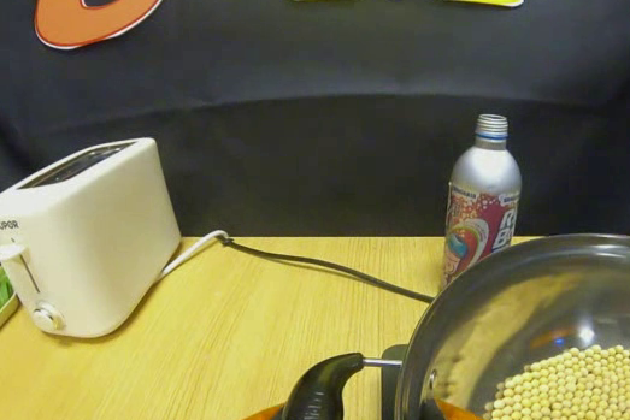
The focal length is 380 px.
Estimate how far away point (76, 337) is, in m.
0.29
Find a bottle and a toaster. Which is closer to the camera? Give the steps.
Bottle: at (486, 175), depth ≈ 29.5 cm
Toaster: at (78, 223), depth ≈ 25.6 cm
Compare the depths: 25.6 < 29.5
Closer: toaster
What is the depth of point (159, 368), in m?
0.28
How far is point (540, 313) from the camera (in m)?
0.23
